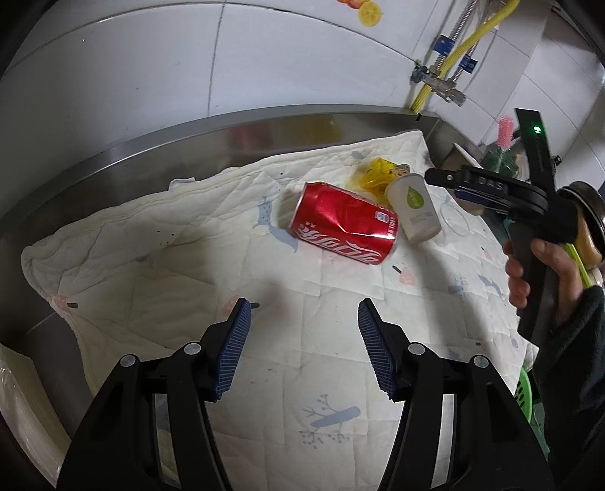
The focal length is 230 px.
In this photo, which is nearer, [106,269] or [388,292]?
[106,269]

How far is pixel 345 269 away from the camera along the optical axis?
256 millimetres

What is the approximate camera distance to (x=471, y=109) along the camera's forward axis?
44.2cm

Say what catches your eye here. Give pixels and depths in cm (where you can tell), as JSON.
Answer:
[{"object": "crumpled yellow wrapper", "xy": [374, 174], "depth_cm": 31.8}, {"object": "white quilted cloth", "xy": [158, 265], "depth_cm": 18.5}, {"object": "steel counter", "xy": [94, 177]}, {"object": "white paper cup", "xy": [414, 211], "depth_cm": 28.4}, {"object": "dented red soda can", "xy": [344, 222], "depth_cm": 22.3}]

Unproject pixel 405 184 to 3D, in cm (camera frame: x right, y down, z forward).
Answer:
(13.9, -8.2, 29.4)

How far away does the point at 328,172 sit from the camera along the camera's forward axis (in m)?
0.320

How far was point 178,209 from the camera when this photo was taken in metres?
0.167

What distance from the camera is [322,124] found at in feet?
0.823

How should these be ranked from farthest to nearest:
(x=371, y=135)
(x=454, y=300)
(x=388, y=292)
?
(x=371, y=135)
(x=454, y=300)
(x=388, y=292)

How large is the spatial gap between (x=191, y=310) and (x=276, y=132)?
186 mm

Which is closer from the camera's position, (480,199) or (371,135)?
(480,199)

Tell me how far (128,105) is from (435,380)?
0.754 ft

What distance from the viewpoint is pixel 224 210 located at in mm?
217

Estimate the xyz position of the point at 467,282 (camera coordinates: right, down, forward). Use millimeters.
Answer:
(261, 63, 305)

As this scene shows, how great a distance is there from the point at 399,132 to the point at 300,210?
13.26 inches

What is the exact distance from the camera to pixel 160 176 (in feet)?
0.515

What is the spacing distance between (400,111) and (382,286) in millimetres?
333

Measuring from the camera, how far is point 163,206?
0.507ft
